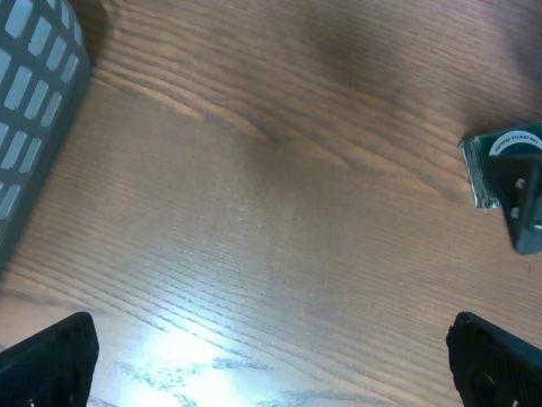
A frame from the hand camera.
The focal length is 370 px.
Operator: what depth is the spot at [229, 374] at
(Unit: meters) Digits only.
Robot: 0.306
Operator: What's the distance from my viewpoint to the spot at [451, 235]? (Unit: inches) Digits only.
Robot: 12.7
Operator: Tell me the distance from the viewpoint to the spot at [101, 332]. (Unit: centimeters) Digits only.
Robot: 30.5
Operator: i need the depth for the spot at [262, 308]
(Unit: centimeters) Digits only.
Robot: 31.1
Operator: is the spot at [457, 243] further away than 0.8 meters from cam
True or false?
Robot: false
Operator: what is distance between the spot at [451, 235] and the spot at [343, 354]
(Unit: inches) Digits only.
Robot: 5.5
